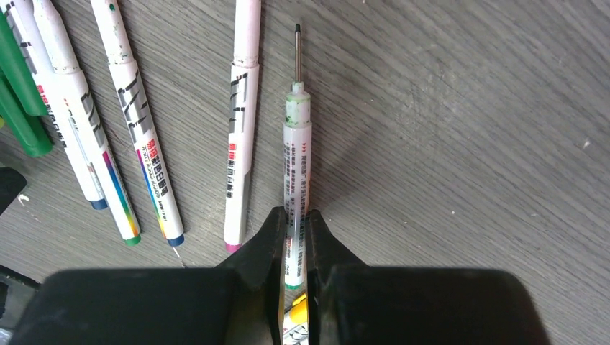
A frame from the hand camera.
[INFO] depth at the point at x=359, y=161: 132 millimetres
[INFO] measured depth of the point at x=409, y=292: 33 millimetres
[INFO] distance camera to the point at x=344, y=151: 131 millimetres
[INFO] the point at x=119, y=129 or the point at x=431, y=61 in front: the point at x=431, y=61
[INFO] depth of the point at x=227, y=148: 139 millimetres
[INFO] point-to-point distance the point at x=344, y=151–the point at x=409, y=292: 101 millimetres
